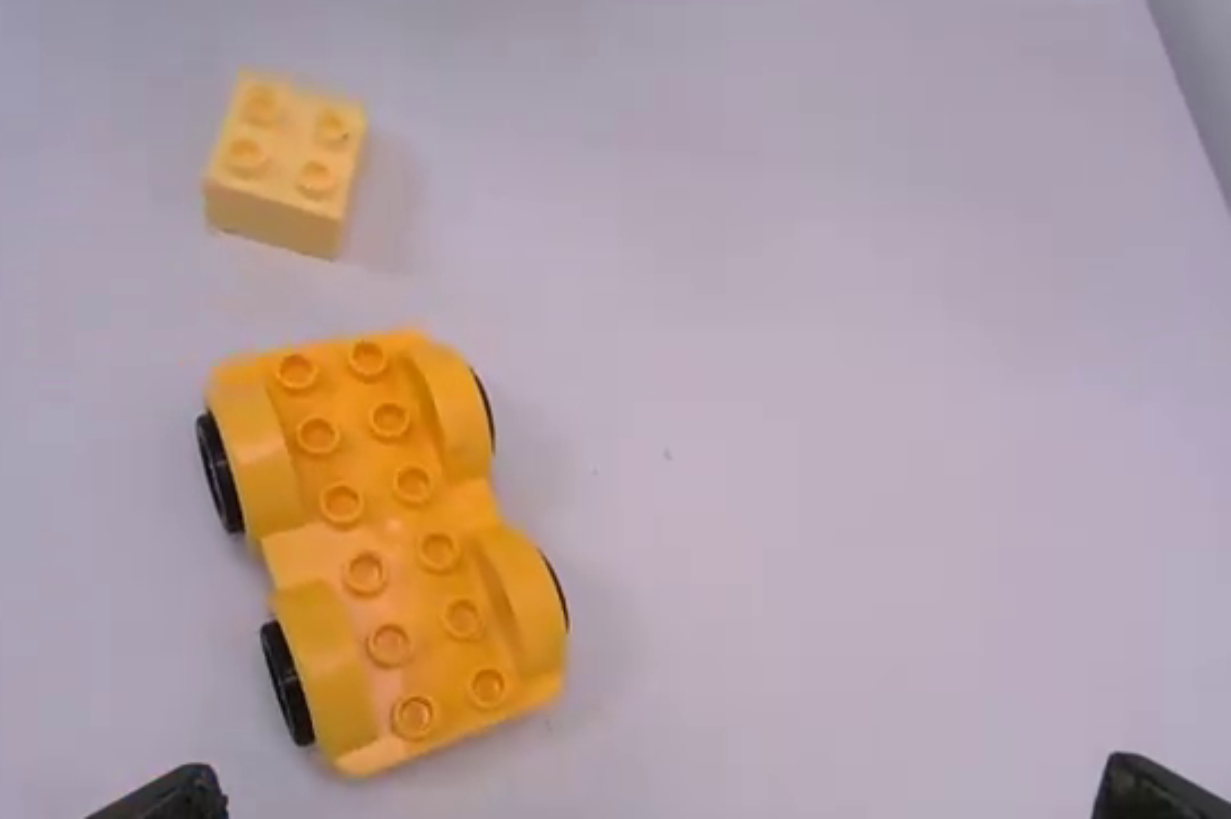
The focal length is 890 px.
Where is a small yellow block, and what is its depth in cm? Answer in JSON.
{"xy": [281, 166], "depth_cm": 21.5}
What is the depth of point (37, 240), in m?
0.206
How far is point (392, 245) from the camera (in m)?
0.242
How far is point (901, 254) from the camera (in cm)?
32.2
